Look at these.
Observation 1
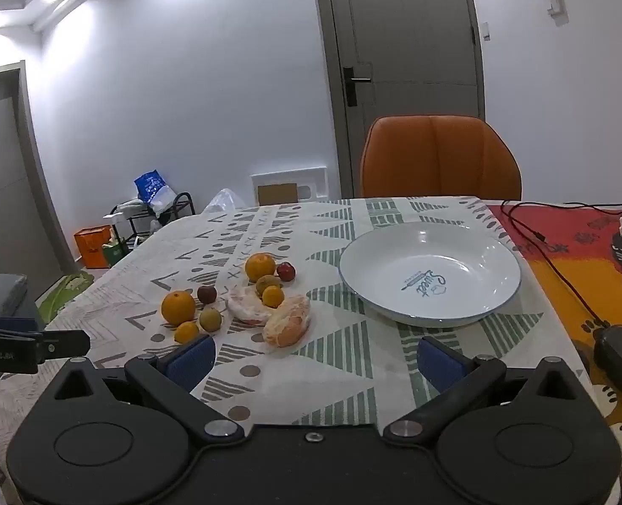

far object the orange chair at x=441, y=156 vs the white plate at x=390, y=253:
The orange chair
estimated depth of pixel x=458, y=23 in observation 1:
130.4 centimeters
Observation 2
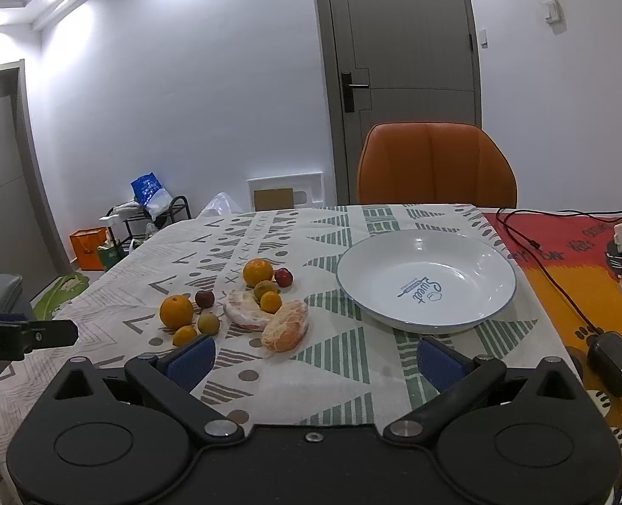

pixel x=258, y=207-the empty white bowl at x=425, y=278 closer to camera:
The empty white bowl at x=425, y=278
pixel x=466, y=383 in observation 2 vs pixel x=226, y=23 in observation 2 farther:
Pixel x=226, y=23 in observation 2
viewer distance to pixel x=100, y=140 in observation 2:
189.5 centimeters
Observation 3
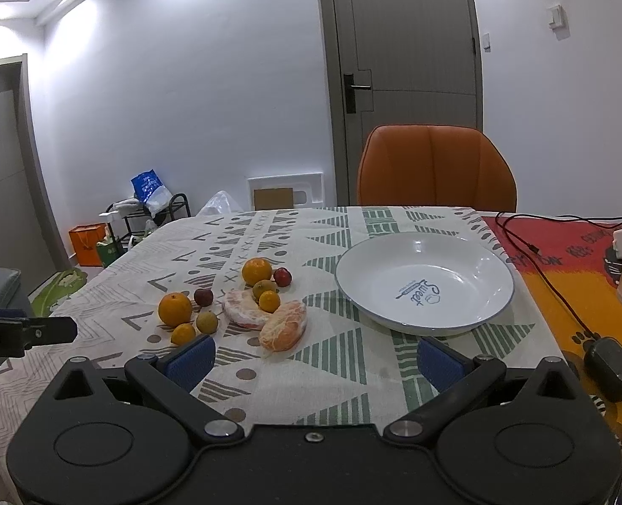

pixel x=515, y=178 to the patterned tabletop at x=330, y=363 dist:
145.2 centimeters
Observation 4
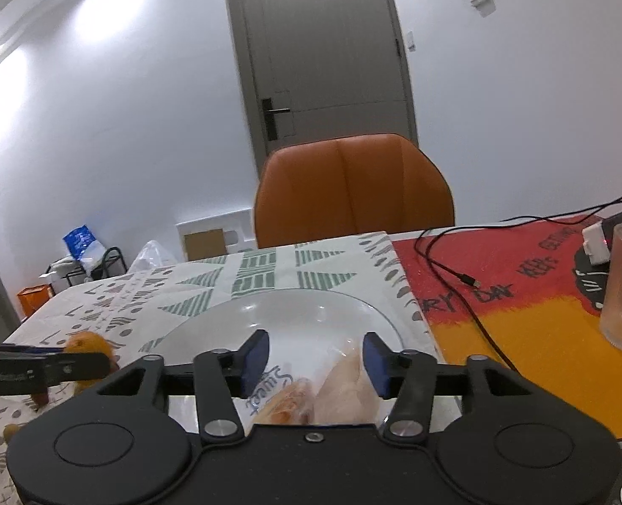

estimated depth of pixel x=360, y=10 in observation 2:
138.5 centimeters
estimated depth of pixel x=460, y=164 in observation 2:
83.3 centimeters
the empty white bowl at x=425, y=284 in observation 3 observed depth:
37.6 centimeters
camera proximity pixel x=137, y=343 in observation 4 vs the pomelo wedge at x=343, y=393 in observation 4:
The pomelo wedge at x=343, y=393 in observation 4
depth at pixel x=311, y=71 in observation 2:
159.5 centimeters
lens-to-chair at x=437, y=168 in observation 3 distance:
86.1 centimeters
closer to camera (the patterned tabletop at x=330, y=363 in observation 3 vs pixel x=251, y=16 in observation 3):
The patterned tabletop at x=330, y=363 in observation 3
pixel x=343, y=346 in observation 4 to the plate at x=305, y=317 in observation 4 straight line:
5.2 centimeters
